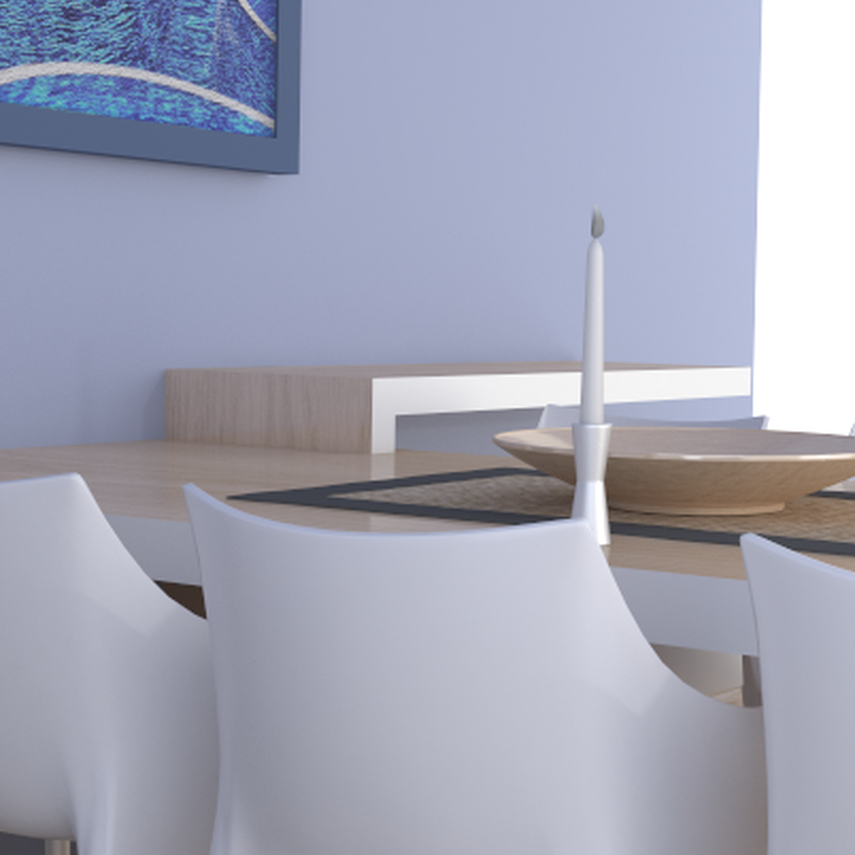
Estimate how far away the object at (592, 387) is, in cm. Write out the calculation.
Endpoints: (596, 210), (596, 539)
Real span: about 33.6 cm
Span in pixels = 539 - 210 = 329 px
Focal length: about 1890 px
Depth = focal length * real span / span in pixels = 1890 * 33.6 / 329 = 193.0 cm
